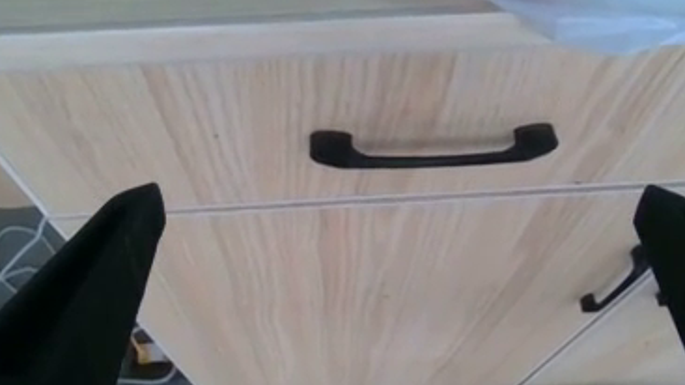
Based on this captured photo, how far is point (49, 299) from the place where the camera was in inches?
3.74

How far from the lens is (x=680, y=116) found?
327mm

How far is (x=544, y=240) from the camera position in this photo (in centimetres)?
44.6

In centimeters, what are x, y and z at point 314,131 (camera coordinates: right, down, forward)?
(-1.4, -3.0, 31.3)

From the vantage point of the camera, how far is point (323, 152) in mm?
314

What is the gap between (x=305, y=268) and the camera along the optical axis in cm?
45.4

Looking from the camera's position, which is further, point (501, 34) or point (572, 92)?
point (572, 92)

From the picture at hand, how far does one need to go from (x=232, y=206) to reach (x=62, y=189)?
91 mm

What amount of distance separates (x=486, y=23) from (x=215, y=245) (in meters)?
0.23

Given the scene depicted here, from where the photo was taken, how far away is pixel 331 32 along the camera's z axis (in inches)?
10.07

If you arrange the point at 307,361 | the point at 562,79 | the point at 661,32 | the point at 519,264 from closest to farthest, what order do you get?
the point at 661,32, the point at 562,79, the point at 519,264, the point at 307,361

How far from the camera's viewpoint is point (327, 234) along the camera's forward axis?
0.41m

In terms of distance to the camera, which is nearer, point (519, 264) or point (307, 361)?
point (519, 264)

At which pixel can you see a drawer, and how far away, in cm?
(321, 255), 43.8 cm

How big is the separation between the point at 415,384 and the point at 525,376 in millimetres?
151

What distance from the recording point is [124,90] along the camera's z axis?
0.28 metres

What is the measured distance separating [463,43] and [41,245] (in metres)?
1.07

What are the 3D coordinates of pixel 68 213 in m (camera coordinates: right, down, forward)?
(-0.157, 0.013, 0.359)
